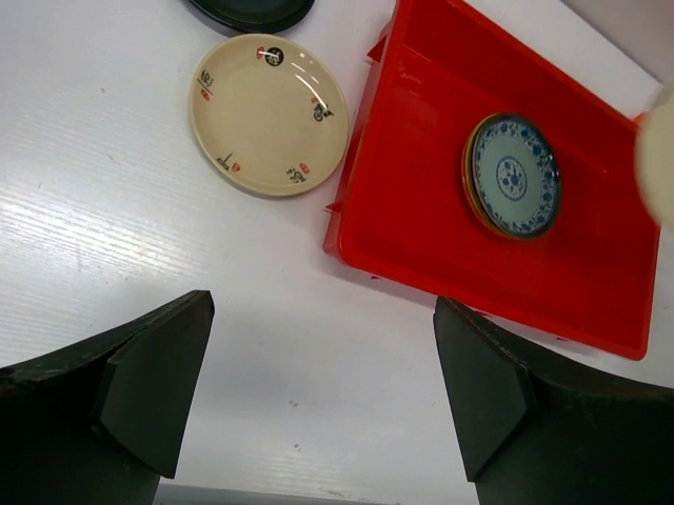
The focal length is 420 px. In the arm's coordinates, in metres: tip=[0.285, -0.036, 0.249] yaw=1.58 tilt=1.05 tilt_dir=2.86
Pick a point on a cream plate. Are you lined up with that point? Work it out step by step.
Cream plate: at (268, 105)
Where the gripper would land, going straight down: (211, 298)
Offset right in the picture ≈ 0.044 m
Offset up in the picture ≈ 0.181 m
Picture right, in the arm's axes = (cos(yaw), sin(yaw)) = (cos(1.58), sin(1.58)) = (-0.009, 1.000)
Picture up, in the arm's axes = (-sin(yaw), cos(yaw)) = (-1.000, -0.009)
Move = offset right × picture right + offset up × picture up = 0.044 × (-0.009, 1.000) + 0.181 × (-1.000, -0.009) = (-0.181, 0.042) m
Goal = tip + move = (0.285, -0.036) + (-0.181, 0.042) = (0.104, 0.006) m
Distance to move = √((-0.181)² + 0.042²) = 0.186 m
Lined up (within 0.02 m)? 0.186 ≥ 0.02, so no
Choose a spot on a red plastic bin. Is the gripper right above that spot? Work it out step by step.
Red plastic bin: at (448, 68)
Where the gripper would land, going straight down: (211, 298)
Offset right in the picture ≈ 0.254 m
Offset up in the picture ≈ 0.267 m
Picture right, in the arm's axes = (cos(yaw), sin(yaw)) = (cos(1.58), sin(1.58)) = (-0.009, 1.000)
Picture up, in the arm's axes = (-sin(yaw), cos(yaw)) = (-1.000, -0.009)
Move = offset right × picture right + offset up × picture up = 0.254 × (-0.009, 1.000) + 0.267 × (-1.000, -0.009) = (-0.269, 0.252) m
Goal = tip + move = (0.285, -0.036) + (-0.269, 0.252) = (0.016, 0.216) m
Distance to move = √((-0.269)² + 0.252²) = 0.369 m
Lined up (within 0.02 m)? 0.369 ≥ 0.02, so no
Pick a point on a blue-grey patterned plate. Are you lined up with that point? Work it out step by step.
Blue-grey patterned plate: at (516, 174)
Where the gripper would land, going straight down: (211, 298)
Offset right in the picture ≈ 0.343 m
Offset up in the picture ≈ 0.149 m
Picture right, in the arm's axes = (cos(yaw), sin(yaw)) = (cos(1.58), sin(1.58)) = (-0.009, 1.000)
Picture up, in the arm's axes = (-sin(yaw), cos(yaw)) = (-1.000, -0.009)
Move = offset right × picture right + offset up × picture up = 0.343 × (-0.009, 1.000) + 0.149 × (-1.000, -0.009) = (-0.152, 0.342) m
Goal = tip + move = (0.285, -0.036) + (-0.152, 0.342) = (0.133, 0.306) m
Distance to move = √((-0.152)² + 0.342²) = 0.374 m
Lined up (within 0.02 m)? 0.374 ≥ 0.02, so no
